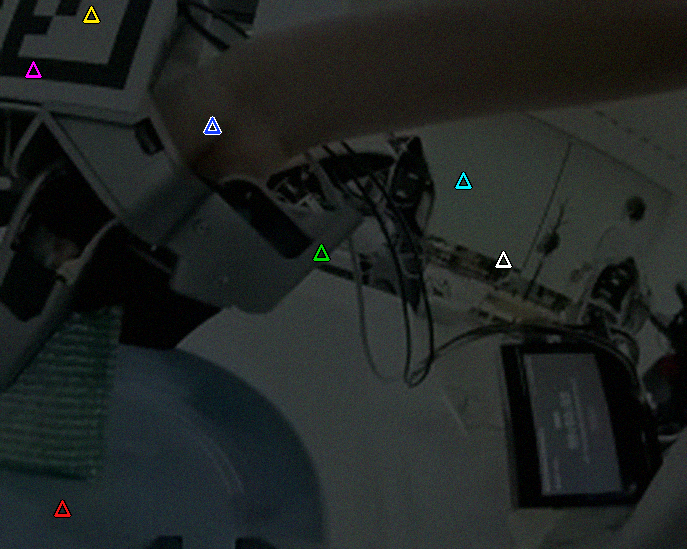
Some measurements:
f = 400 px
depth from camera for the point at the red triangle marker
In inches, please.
~5.4 inches

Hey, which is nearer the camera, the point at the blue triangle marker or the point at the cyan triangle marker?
The point at the blue triangle marker

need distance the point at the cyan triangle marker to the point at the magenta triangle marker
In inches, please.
~211.4 inches

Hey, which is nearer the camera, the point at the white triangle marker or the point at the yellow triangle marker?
The point at the yellow triangle marker

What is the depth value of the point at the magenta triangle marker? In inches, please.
~4.1 inches

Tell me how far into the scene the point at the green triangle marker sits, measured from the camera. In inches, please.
~6.2 inches

